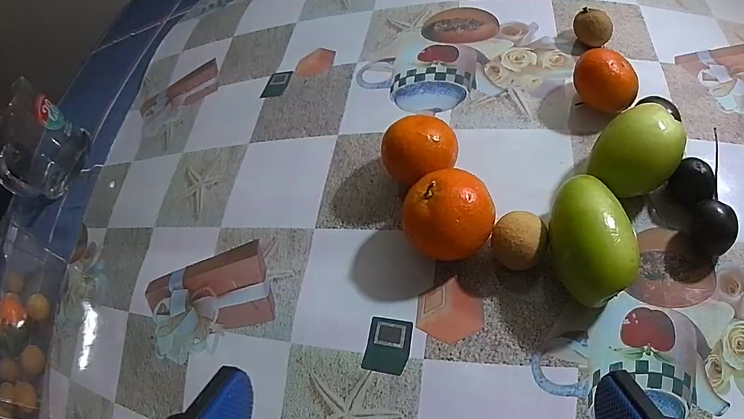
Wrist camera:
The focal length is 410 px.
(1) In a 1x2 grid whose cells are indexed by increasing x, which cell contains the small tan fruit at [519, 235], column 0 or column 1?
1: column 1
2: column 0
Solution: 1
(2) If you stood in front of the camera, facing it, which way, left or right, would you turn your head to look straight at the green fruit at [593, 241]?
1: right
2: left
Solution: 2
